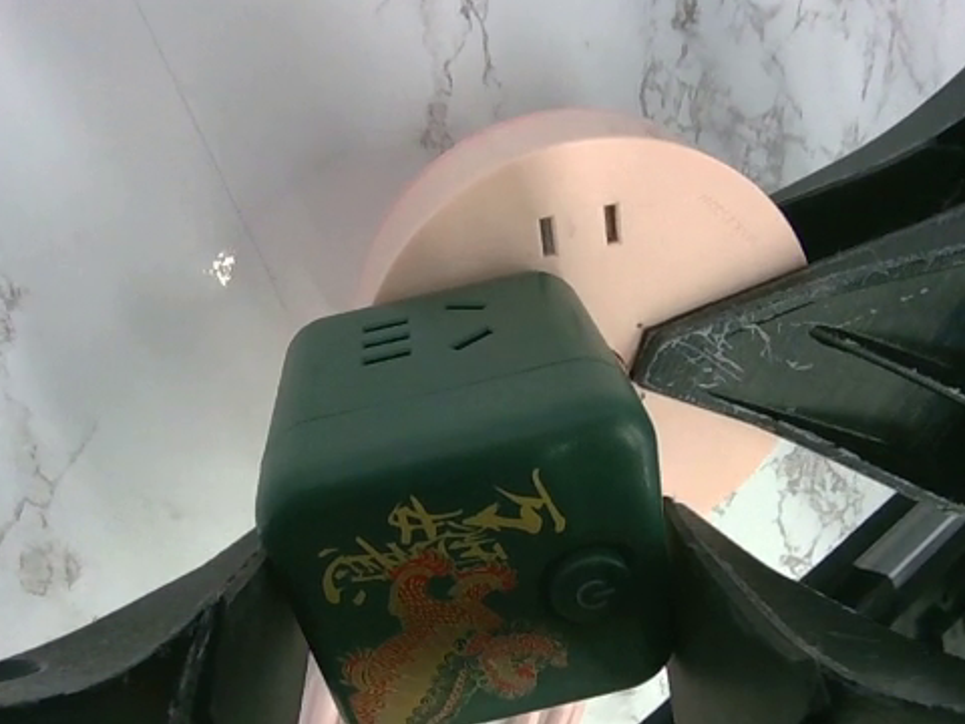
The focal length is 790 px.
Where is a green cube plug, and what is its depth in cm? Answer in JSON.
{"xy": [463, 503], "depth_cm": 10.4}
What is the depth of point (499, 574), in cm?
11.0
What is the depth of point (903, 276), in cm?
15.1
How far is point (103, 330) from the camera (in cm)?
18.1
